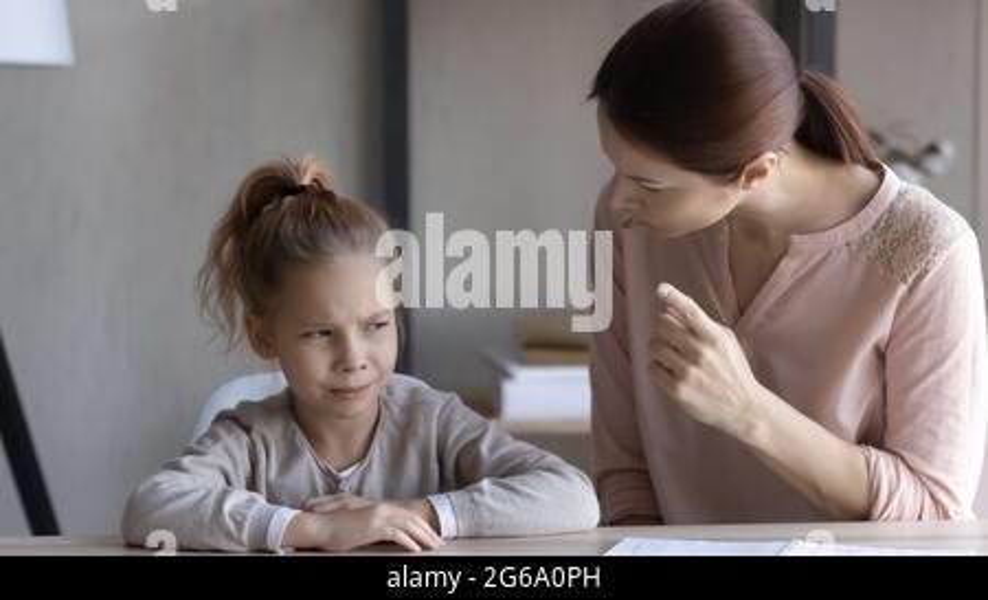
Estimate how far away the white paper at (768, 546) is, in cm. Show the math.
Opposite edges: (605, 552), (976, 552)
Physical span ~ 31.3 cm
Apparent span = 976 - 605 = 371 px
Focal length ~ 3720 px
Distance from the camera = focal length * physical span / apparent span = 3720 * 31.3 / 371 = 313.8 cm
